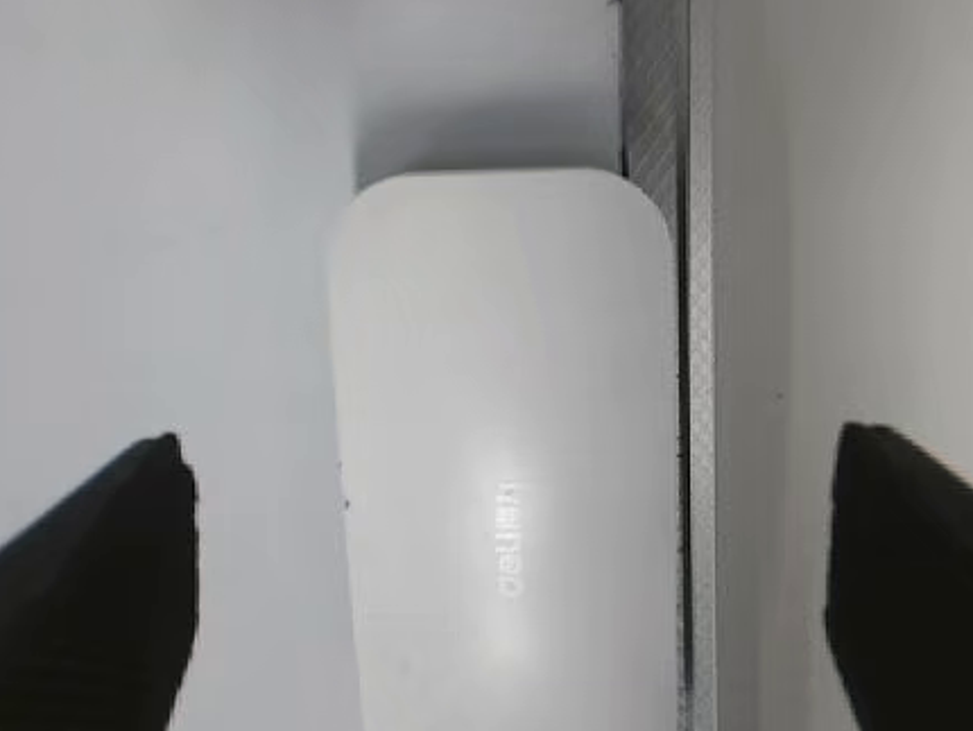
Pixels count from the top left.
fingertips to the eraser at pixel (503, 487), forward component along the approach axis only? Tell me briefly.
Around 98mm to go.
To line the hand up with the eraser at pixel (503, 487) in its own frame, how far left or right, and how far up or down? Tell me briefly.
The gripper should go 1mm right and 67mm down.
